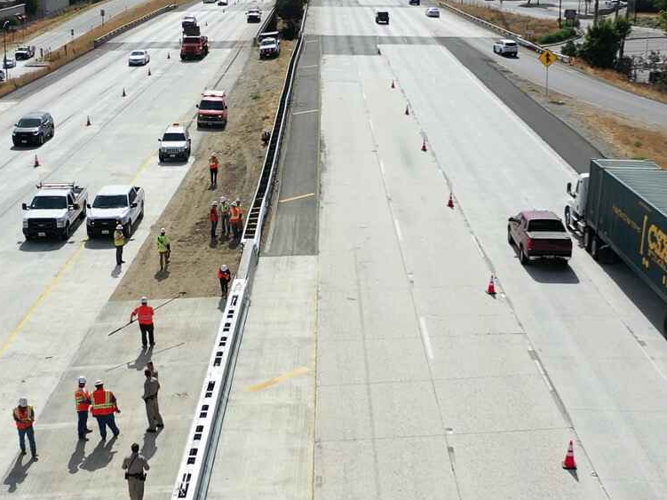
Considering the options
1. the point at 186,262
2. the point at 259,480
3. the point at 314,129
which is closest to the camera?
the point at 259,480

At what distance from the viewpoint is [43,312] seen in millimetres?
29394

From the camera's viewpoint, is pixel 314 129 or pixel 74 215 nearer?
pixel 74 215

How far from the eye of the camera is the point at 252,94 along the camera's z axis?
68862 millimetres

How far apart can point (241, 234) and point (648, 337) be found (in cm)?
1619

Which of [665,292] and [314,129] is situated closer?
[665,292]

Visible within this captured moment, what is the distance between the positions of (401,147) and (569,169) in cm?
866

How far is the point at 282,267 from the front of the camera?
102ft

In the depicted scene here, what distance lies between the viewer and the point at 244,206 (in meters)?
40.8

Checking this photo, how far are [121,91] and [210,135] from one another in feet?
59.7

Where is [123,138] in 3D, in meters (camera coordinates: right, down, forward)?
(-12.75, -6.77, 56.35)

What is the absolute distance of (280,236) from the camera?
113ft

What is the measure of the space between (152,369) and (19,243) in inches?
686

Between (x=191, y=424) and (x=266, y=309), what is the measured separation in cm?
637

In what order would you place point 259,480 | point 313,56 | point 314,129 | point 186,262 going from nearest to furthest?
1. point 259,480
2. point 186,262
3. point 314,129
4. point 313,56

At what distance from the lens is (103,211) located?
37.1 m

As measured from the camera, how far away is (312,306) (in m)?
27.6

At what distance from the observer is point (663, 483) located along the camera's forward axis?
1818 cm

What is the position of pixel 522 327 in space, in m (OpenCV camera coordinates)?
(5.25, 2.15, 26.07)

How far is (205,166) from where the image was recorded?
1937 inches

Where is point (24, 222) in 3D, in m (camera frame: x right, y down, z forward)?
(-12.15, -1.08, 36.43)

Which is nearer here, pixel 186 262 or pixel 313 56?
pixel 186 262

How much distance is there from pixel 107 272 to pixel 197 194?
35.6 ft
